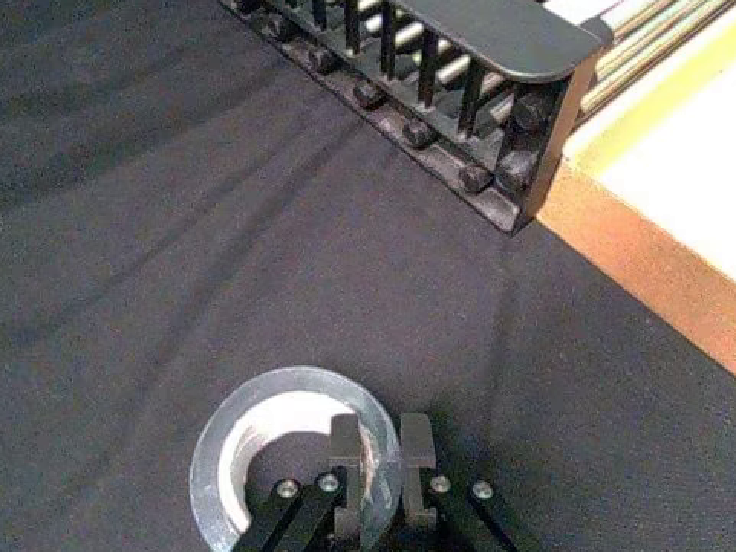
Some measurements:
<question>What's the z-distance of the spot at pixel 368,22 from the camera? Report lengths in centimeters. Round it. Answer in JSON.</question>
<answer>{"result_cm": 29}</answer>
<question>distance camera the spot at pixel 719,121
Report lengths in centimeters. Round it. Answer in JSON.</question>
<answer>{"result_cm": 27}</answer>
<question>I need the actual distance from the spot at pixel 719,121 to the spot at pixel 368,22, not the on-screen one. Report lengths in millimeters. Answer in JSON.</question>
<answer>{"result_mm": 167}</answer>
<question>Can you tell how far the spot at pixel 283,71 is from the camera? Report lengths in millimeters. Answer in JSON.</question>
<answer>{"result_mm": 289}</answer>
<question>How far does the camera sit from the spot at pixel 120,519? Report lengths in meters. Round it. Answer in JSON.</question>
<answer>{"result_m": 0.19}</answer>
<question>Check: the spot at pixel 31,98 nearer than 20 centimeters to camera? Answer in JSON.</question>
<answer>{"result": false}</answer>
